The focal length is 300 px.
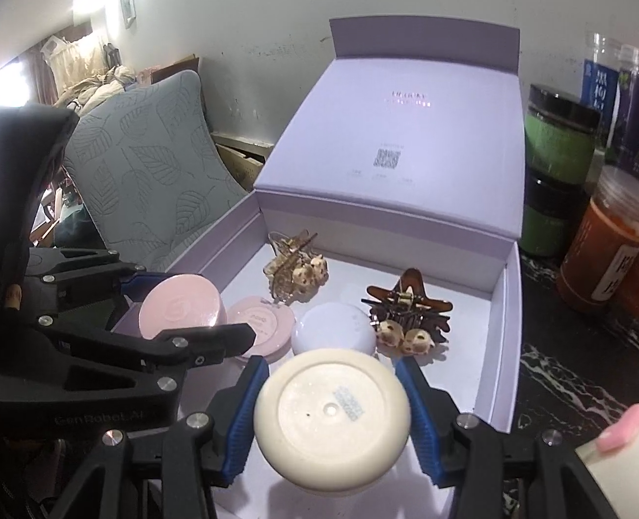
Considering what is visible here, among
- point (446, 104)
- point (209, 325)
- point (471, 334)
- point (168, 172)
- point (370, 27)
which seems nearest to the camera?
point (209, 325)

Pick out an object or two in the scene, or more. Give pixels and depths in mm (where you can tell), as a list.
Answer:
- pink round compact (263, 331)
- white round jar (334, 331): 165 mm
- cream jar (332, 410): 82 mm
- box lid (408, 140): 231 mm
- leaf-patterned cushion (147, 174): 662 mm
- open lilac box (511, 287): 162 mm

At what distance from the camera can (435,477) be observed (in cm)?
5.9

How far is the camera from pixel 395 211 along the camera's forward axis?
0.700 feet

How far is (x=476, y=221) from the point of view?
0.188 metres

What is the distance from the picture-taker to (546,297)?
8.15 inches

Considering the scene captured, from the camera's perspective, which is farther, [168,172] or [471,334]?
[168,172]

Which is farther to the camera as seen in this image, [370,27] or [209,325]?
[370,27]

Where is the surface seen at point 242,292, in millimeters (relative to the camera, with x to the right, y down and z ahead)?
(-65, 27, 248)

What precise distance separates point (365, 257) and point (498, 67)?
10.52 inches

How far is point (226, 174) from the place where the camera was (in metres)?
0.820

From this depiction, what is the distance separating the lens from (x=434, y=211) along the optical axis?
0.659 ft

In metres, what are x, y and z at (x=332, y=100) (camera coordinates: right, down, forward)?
(0.011, -0.165, 0.283)

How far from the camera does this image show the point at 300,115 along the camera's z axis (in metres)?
0.287

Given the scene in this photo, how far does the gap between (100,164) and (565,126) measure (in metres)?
0.848

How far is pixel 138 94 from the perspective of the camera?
2.085ft

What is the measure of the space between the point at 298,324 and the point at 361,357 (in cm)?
8.5

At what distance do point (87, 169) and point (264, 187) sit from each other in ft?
2.013
